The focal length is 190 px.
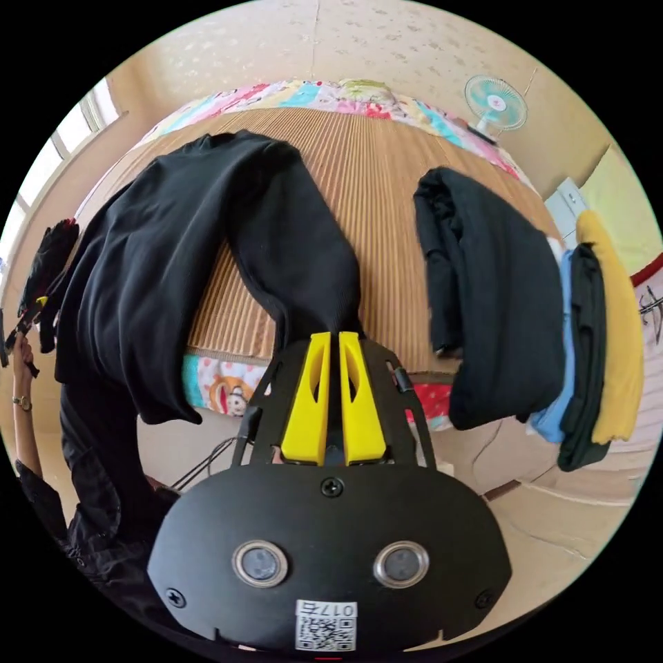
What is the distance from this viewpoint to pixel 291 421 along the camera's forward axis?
68 millimetres

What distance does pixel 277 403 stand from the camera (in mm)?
75

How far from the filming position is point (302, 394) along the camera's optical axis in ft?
0.259

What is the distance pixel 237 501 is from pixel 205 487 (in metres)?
0.012

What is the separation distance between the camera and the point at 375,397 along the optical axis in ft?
0.256

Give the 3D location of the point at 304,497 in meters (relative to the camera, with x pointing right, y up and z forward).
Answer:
(-0.007, -0.042, 0.041)

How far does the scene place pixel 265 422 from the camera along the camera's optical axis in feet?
0.221

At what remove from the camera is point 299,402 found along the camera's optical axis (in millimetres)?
76

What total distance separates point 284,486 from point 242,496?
1.3 centimetres

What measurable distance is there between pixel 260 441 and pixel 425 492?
0.056 m

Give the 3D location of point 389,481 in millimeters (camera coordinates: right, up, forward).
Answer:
(16, -40, 44)

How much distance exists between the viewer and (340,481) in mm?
45

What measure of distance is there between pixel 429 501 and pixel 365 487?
0.063 feet

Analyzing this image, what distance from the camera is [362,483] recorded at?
44 millimetres

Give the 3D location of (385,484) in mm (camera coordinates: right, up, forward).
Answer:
(14, -40, 44)

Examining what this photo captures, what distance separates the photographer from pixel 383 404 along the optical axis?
75 millimetres
